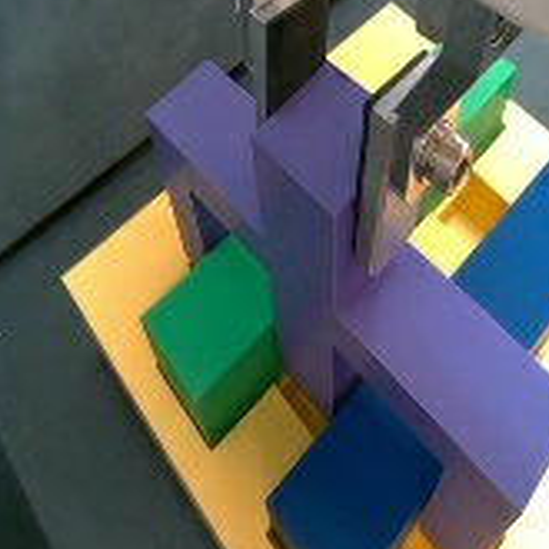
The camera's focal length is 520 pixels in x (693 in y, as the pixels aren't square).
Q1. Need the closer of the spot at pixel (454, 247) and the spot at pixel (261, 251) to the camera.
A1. the spot at pixel (261, 251)

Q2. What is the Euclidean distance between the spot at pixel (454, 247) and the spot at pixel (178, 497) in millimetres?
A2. approx. 162 millimetres

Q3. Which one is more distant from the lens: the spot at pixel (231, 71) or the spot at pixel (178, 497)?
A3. the spot at pixel (231, 71)

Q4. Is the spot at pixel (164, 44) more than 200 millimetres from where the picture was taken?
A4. yes

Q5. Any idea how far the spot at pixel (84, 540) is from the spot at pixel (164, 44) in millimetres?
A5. approx. 233 millimetres

